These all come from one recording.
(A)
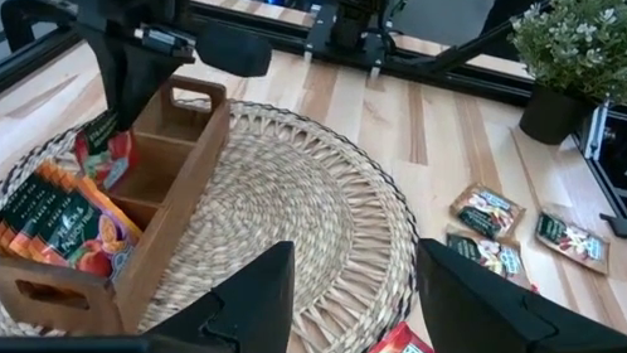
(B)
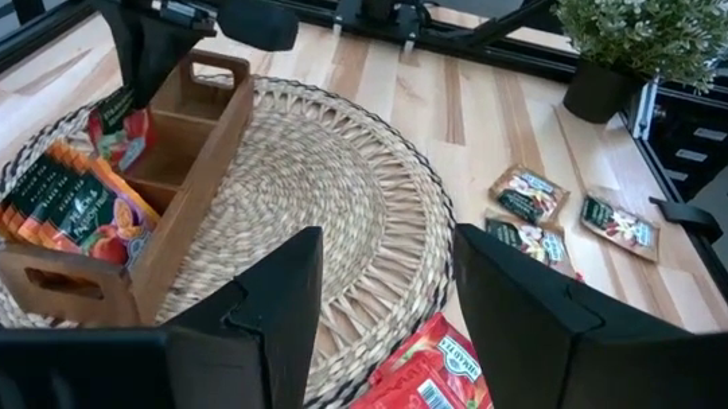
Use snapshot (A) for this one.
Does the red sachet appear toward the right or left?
Left

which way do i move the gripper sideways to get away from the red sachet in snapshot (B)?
Right

